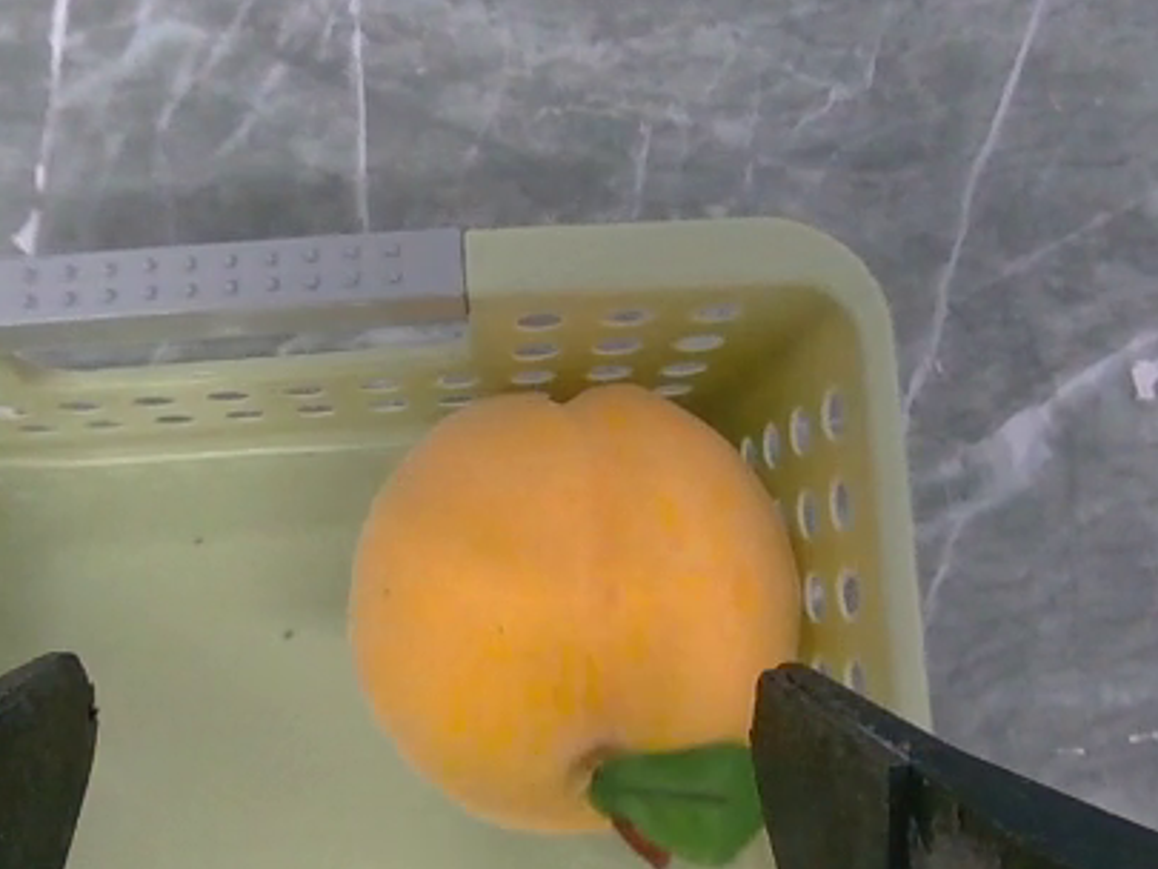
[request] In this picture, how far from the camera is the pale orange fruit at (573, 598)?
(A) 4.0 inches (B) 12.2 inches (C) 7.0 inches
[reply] C
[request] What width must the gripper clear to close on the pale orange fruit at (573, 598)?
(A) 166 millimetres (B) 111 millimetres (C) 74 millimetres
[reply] C
